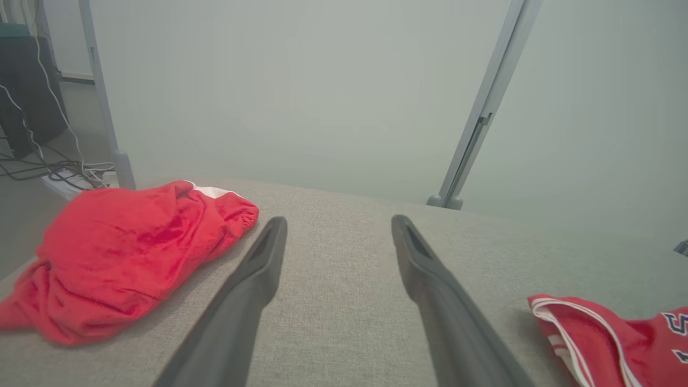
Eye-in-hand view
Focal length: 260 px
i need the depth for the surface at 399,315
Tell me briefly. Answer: From the lens, the surface at 399,315 is about 24.1 centimetres away.
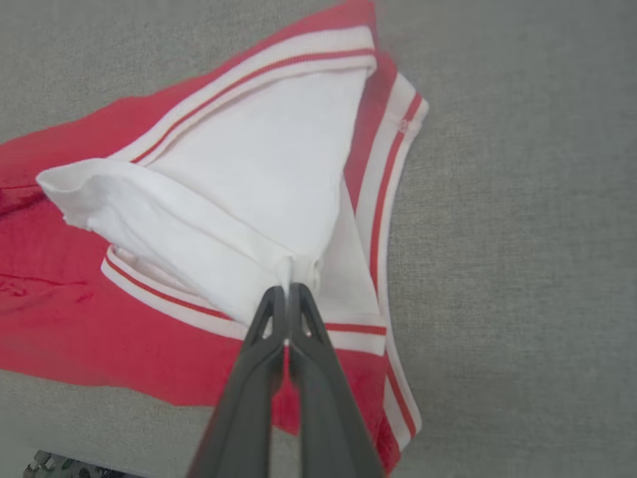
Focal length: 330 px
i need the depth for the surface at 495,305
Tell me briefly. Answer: From the lens, the surface at 495,305 is about 14.1 centimetres away.
